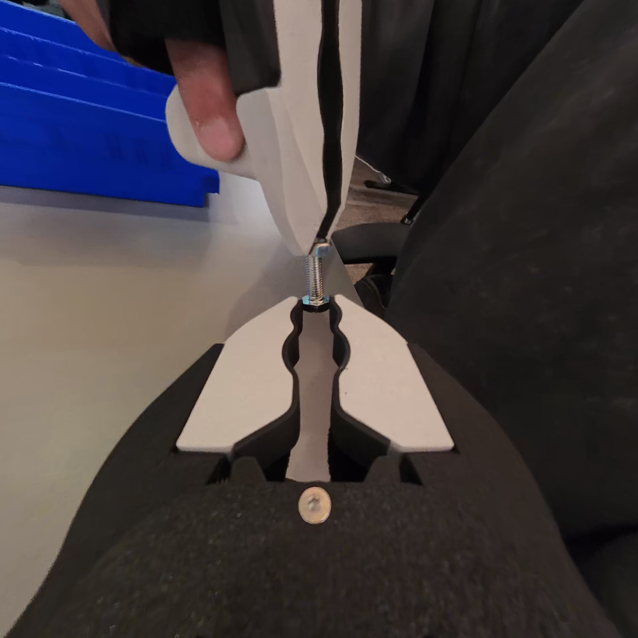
More than 9.9 cm between the camera and the table at (x=103, y=310)? (yes/no)
Yes.
Am I right that the bin at (x=86, y=138) is closer to the camera than the bolt at (x=315, y=279), or not? (yes/no)
No.
Checking: how far is the spot at (x=39, y=79) from my camera right now?
35 cm, roughly.
Tell me how far into the scene the spot at (x=119, y=355) sits, measured from the camera.
Maybe 23 cm.
What margin of depth does the spot at (x=380, y=273) have over the spot at (x=540, y=277)?
The spot at (x=380, y=273) sits 34 cm further back.
Find the distance between the table at (x=103, y=310) and the bolt at (x=315, y=279).
Roughly 23 cm.
What's the length of the vector from the bin at (x=86, y=138) to the spot at (x=119, y=355)?
Close to 22 cm.
What's the camera depth reading for the spot at (x=232, y=196)?
The depth is 40 cm.
